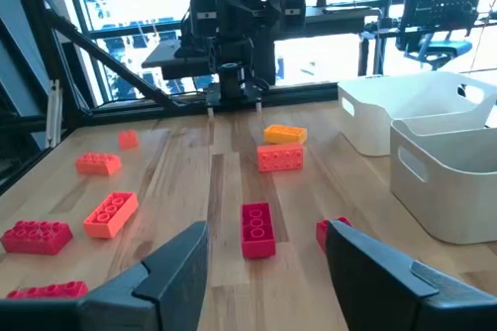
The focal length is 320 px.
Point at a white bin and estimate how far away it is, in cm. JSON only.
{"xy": [470, 174], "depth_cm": 25.6}
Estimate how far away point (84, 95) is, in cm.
75.7
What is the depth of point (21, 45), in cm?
223.7
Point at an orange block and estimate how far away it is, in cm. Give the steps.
Location: (106, 221)
Opposite edges: (91, 236), (134, 194)
Size in pixels = √((134 - 91)² + (236 - 194)²) = 60 px
Real size ≈ 6.8 cm
Depth = focal length × real size / size in pixels = 320 × 6.8 / 60 = 36.3 cm
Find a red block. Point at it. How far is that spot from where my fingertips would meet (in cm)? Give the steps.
Where the fingertips would meet: pixel (271, 233), depth ≈ 10.9 cm
Red block: pixel (35, 237), depth ≈ 34.2 cm
Ahead = object depth - fingertip depth = 34.2 - 10.9 = 23.3 cm
Right of the fingertips ≈ -23.1 cm
Down from the fingertips ≈ 4.4 cm
Straight-line distance = √(ahead² + right² + down²) = √(23.3² + (-23.1)² + 4.4²) = 33.1 cm
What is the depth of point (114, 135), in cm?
65.4
